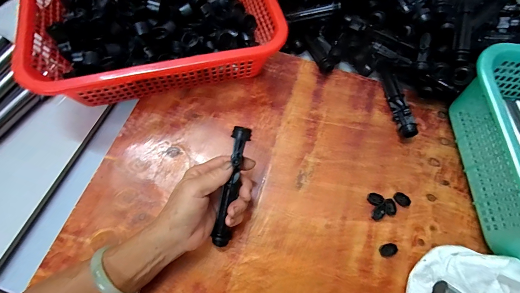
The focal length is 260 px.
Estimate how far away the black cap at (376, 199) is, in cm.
35.8
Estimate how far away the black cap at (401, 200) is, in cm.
36.0
